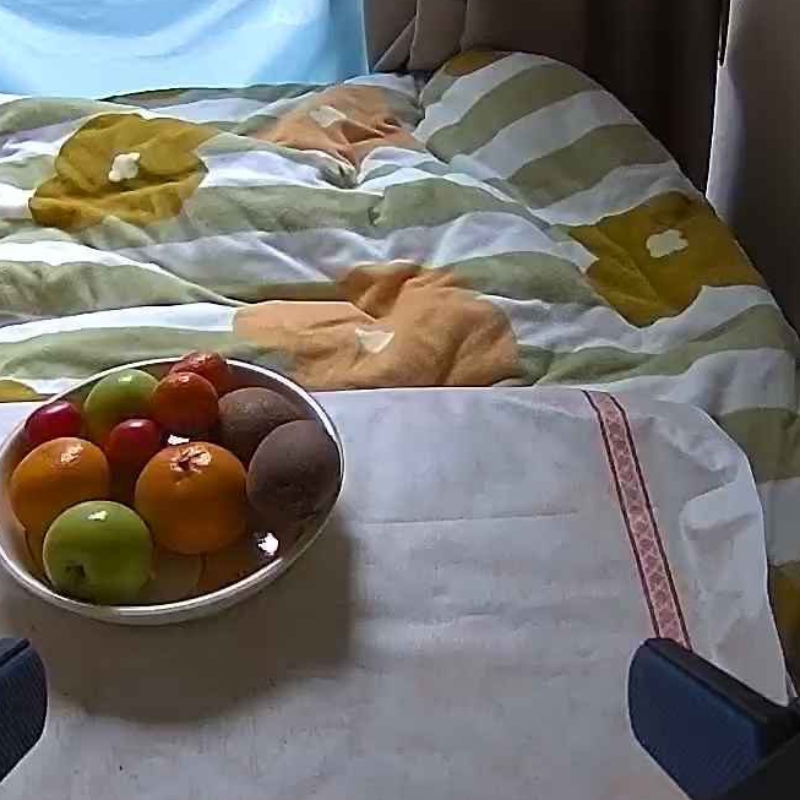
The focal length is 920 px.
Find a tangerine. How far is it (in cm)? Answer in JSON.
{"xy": [190, 493], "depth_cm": 45.6}
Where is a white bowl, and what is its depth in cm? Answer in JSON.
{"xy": [6, 537], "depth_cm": 47.0}
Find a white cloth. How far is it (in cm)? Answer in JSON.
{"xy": [414, 714], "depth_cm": 41.1}
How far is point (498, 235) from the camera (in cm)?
100.5
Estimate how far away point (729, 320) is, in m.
0.855
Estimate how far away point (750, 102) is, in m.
1.304
